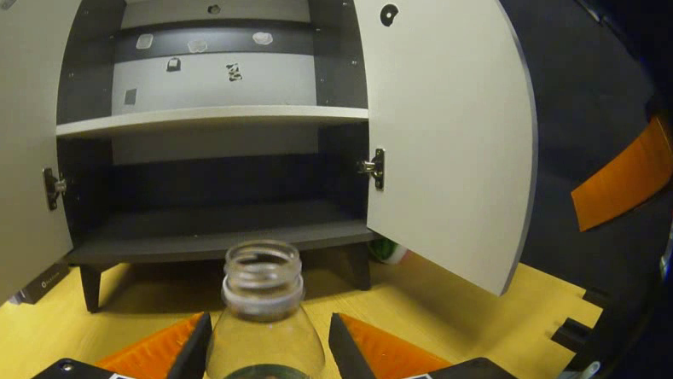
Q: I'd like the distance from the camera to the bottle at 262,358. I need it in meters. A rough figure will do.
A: 0.10 meters
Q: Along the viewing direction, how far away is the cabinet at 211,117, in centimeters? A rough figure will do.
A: 29 centimeters
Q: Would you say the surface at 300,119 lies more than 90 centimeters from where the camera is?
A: No
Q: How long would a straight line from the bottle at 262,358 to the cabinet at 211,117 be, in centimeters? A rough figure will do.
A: 29 centimeters
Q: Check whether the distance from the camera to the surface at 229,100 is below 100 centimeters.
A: Yes
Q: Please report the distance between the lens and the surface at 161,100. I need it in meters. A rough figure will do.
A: 0.49 meters
